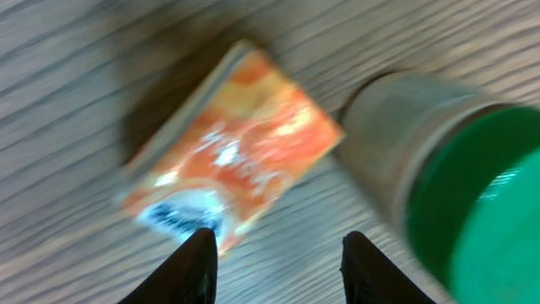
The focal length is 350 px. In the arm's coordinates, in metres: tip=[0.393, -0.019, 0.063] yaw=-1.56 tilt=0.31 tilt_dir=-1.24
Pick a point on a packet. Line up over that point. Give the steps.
Packet: pixel (249, 132)
Where the gripper would land: (256, 187)
Offset right in the image ≈ -0.002 m
Offset up in the image ≈ 0.022 m
Image right, in the arm's axes = (cos(yaw), sin(yaw)) = (cos(-1.56), sin(-1.56)) = (0.011, -1.000)
Image up, in the arm's axes = (-sin(yaw), cos(yaw)) = (1.000, 0.011)
Move = offset right × image right + offset up × image up = -0.002 × (0.011, -1.000) + 0.022 × (1.000, 0.011) = (0.022, 0.002) m
Target = tip + move = (0.393, -0.019) + (0.022, 0.002) = (0.415, -0.017) m
Length of the move = √(0.022² + 0.002²) = 0.022 m
Lined up already (within 0.02 m)? 0.022 ≥ 0.02, so no
